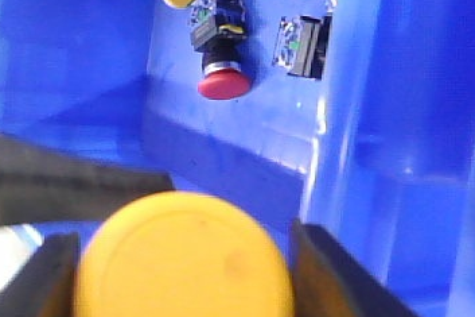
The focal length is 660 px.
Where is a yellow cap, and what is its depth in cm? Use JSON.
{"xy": [183, 292], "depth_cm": 9.9}
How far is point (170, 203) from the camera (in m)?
0.109
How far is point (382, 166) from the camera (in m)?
0.190
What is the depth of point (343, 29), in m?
0.190
